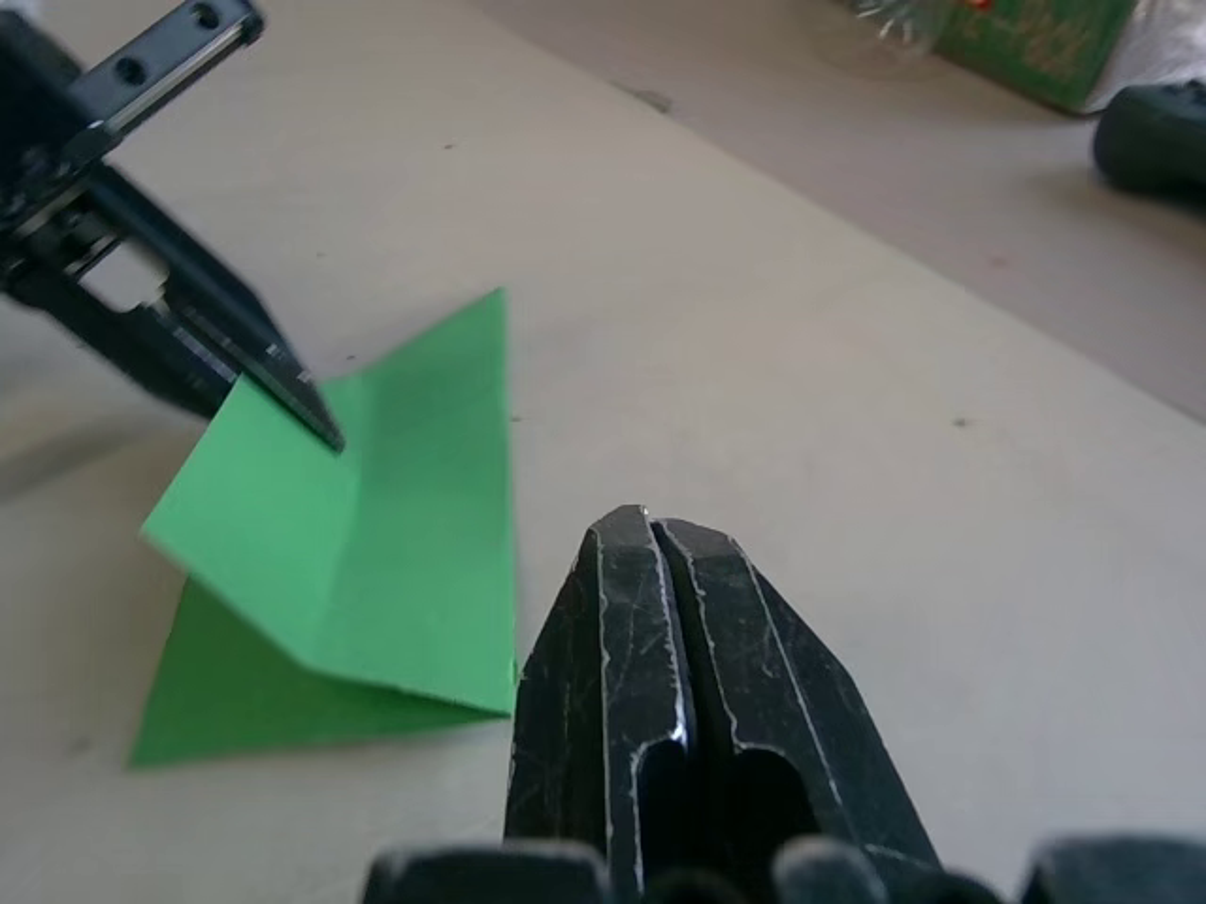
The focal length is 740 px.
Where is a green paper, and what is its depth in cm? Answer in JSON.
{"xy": [345, 613], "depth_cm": 15.3}
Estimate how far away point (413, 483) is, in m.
0.18
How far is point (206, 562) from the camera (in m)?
0.13
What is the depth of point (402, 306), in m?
0.22
